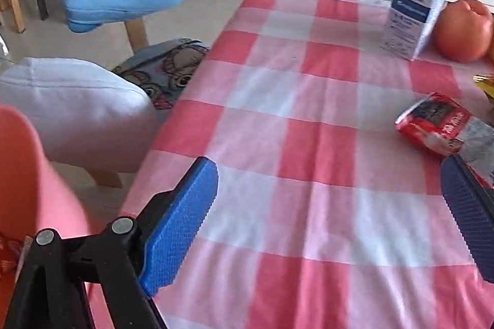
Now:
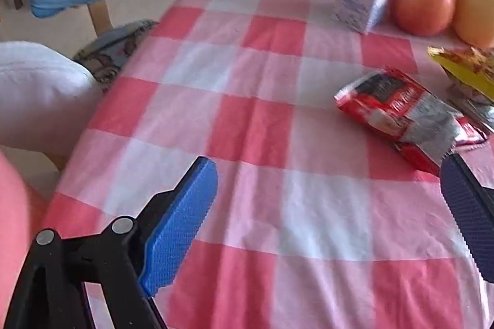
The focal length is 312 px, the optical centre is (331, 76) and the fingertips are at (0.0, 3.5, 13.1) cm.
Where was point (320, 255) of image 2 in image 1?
[388, 263]
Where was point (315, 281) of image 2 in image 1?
[385, 286]
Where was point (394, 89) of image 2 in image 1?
[445, 114]
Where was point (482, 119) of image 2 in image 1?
out of view
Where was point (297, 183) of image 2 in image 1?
[365, 199]
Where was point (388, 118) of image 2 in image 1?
[442, 140]
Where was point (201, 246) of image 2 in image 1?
[280, 260]
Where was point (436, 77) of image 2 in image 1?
[478, 101]
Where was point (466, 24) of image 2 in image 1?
out of view
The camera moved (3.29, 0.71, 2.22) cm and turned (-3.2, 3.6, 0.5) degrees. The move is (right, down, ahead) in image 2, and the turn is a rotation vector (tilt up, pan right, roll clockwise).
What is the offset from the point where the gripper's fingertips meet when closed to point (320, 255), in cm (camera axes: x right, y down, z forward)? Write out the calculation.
Match in image 1: (388, 263)
Lens distortion: too large to triangulate
Depth by eye ≈ 15.7 cm
Right of the camera ≈ -0.6 cm
Down from the camera ≈ 10.2 cm
Offset = (right, down, depth) - fingertips = (-0.6, 10.2, 15.7) - (0.0, 3.5, 13.1) = (-0.6, 6.7, 2.6) cm
If I closed now, would that point be between the fingertips? no
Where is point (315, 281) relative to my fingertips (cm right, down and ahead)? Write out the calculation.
Match in image 1: (385, 286)
Lens distortion: too large to triangulate
Depth by eye ≈ 14.5 cm
Right of the camera ≈ -0.9 cm
Down from the camera ≈ 11.3 cm
Offset = (right, down, depth) - fingertips = (-0.9, 11.3, 14.5) - (0.0, 3.5, 13.1) = (-0.9, 7.8, 1.4) cm
If I closed now, would that point be between the fingertips? no
